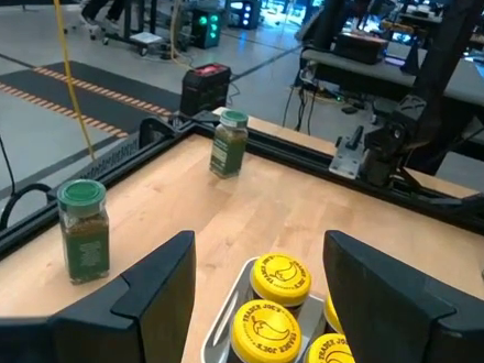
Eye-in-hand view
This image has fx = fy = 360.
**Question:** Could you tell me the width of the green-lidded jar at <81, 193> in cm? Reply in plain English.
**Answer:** I'd say 4.4 centimetres.

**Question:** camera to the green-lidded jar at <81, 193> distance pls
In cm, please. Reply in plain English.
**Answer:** Estimated at 34.2 centimetres.

